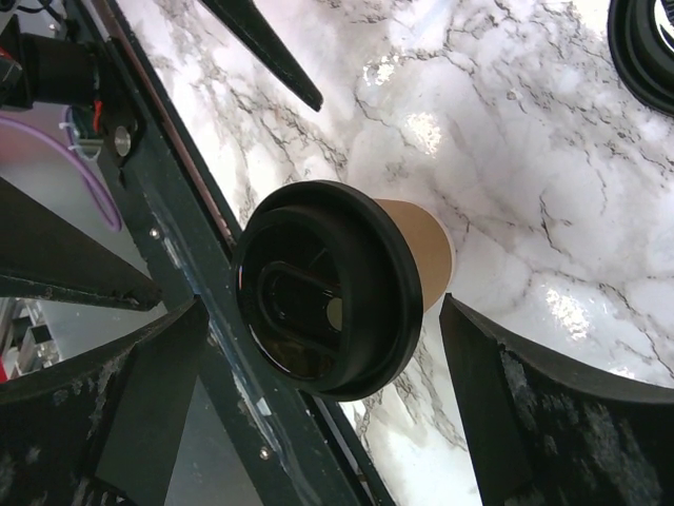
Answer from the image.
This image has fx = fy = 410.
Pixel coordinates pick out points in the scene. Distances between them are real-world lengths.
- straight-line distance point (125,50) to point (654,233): 46.2 cm
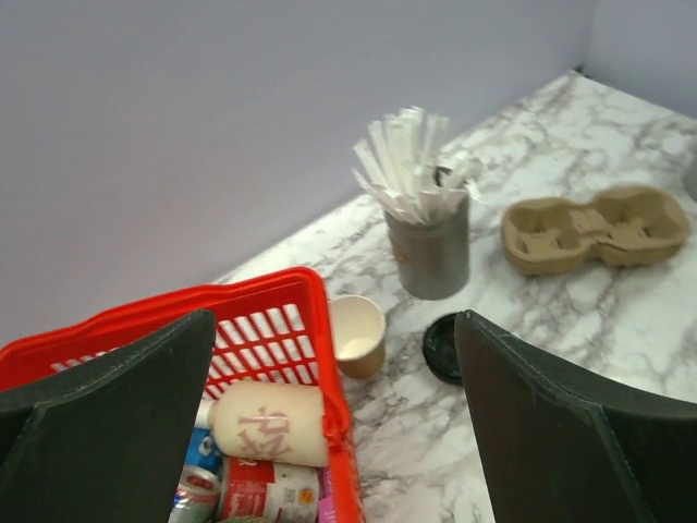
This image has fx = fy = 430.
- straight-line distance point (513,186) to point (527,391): 68.4 cm
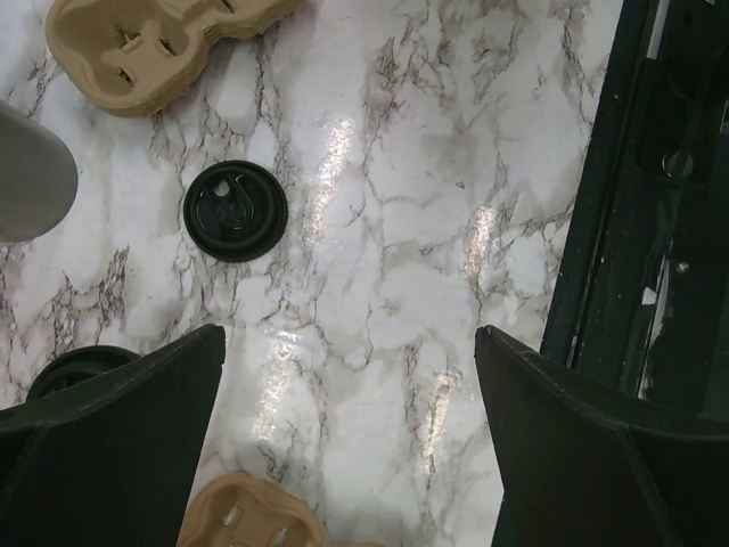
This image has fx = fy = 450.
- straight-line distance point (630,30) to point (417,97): 22.7 cm
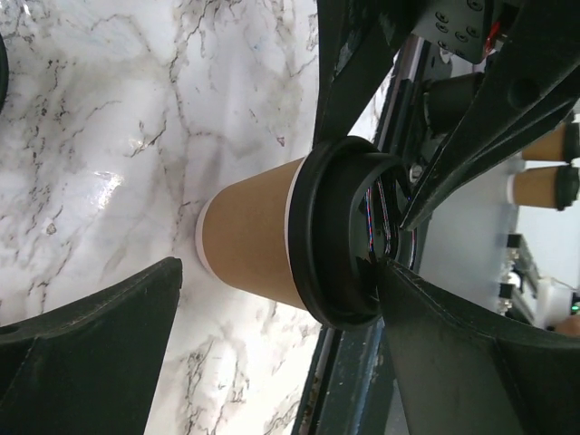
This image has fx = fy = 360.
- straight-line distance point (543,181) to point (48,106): 78.4 cm
